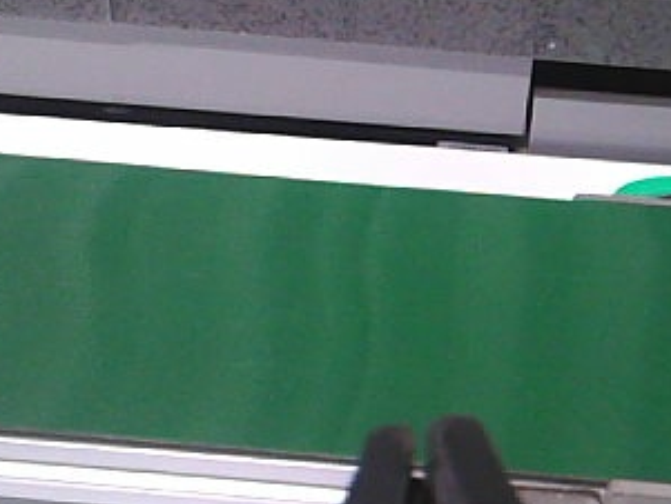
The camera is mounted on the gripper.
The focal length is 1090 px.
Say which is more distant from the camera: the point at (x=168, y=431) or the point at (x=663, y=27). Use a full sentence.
Comparing the point at (x=663, y=27) and the point at (x=168, y=431), the more distant object is the point at (x=663, y=27).
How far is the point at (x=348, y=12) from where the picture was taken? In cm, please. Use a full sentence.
The point at (x=348, y=12) has a depth from the camera of 56.0 cm.
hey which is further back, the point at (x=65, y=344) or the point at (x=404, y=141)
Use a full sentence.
Checking the point at (x=65, y=344) against the point at (x=404, y=141), the farther from the camera turns out to be the point at (x=404, y=141).
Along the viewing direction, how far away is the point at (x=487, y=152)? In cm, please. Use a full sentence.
In camera coordinates, the point at (x=487, y=152) has a depth of 58.7 cm.
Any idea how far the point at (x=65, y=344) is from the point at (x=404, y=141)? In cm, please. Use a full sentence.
Between the point at (x=65, y=344) and the point at (x=404, y=141), the distance is 31.9 cm.
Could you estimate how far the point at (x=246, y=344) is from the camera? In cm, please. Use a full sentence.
The range from the camera to the point at (x=246, y=344) is 32.0 cm.
